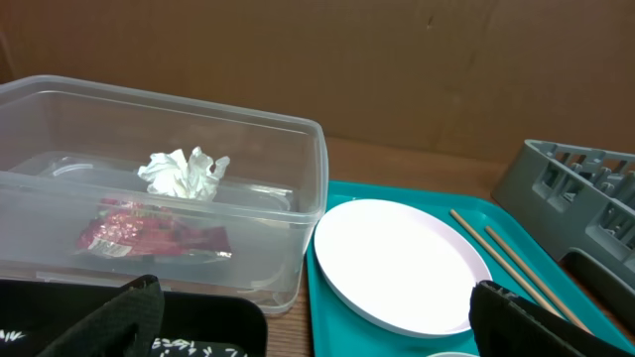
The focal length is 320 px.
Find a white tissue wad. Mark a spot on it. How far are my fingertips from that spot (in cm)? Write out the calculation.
Where the fingertips would meet: at (315, 293), depth ~ 9.5 cm
White tissue wad: at (182, 178), depth ~ 33.1 cm
Ahead = object depth - fingertip depth = 33.1 - 9.5 = 23.6 cm
Right of the fingertips ~ -14.0 cm
Down from the fingertips ~ -3.5 cm
Distance = sqrt(ahead**2 + right**2 + down**2) = sqrt(23.6**2 + (-14.0)**2 + (-3.5)**2) = 27.7 cm
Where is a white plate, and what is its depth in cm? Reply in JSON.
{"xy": [404, 268], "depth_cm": 33.9}
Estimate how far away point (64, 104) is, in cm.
35.3
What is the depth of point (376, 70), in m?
0.566
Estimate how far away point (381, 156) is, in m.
0.590
